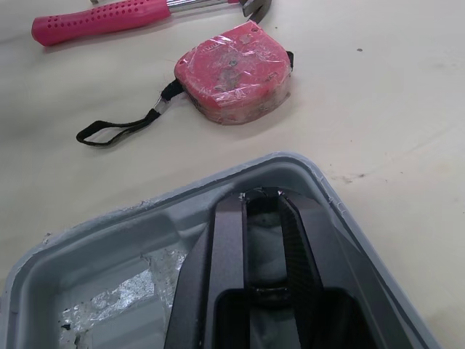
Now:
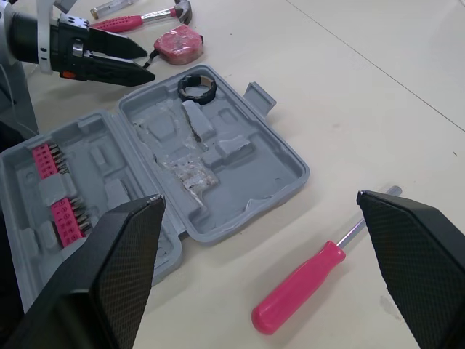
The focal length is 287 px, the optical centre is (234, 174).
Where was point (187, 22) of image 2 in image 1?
[259, 16]
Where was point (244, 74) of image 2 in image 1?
[405, 181]
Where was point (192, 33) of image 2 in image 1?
[270, 46]
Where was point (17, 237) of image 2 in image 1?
out of view
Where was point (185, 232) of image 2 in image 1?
out of view
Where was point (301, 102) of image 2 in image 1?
out of view
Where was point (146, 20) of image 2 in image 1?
[177, 9]
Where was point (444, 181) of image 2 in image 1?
out of view
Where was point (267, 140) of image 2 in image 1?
out of view
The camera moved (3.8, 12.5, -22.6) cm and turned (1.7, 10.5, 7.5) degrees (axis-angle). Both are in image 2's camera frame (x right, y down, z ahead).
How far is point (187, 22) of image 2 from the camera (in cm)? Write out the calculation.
Same point in image 1: (259, 16)
Lens distortion: small
Without the rotation = (259, 16) rotated by (-1.7, -10.5, -7.5) degrees = (186, 27)
Shift in y = 27 - 22 = 5 px, too small to triangulate
Estimated depth ~ 42.6 cm
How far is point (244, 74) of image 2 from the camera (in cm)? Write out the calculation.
Same point in image 1: (405, 181)
Lens distortion: small
Without the rotation = (405, 181) rotated by (-1.7, -10.5, -7.5) degrees = (340, 171)
Shift in y = 171 - 74 = 97 px
Pixels from centre = 171 - 174 = -3 px
Depth = (focal length * move down - pixels from centre * move ahead) / shift = (287 * 12.5 - (-3) * (-22.6)) / 97 = (3587.5 - 67.8) / 97 = 3519.7 / 97 = 36.3 cm
